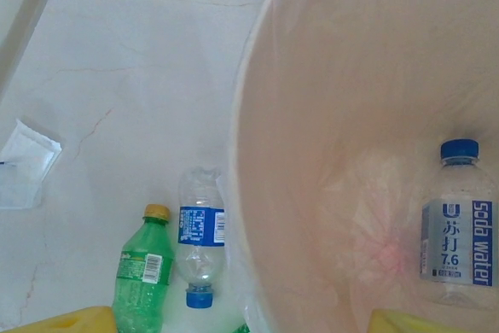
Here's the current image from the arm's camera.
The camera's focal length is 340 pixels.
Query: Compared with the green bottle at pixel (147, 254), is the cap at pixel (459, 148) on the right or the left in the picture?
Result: Right.
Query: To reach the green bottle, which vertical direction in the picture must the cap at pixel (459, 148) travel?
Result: Down.
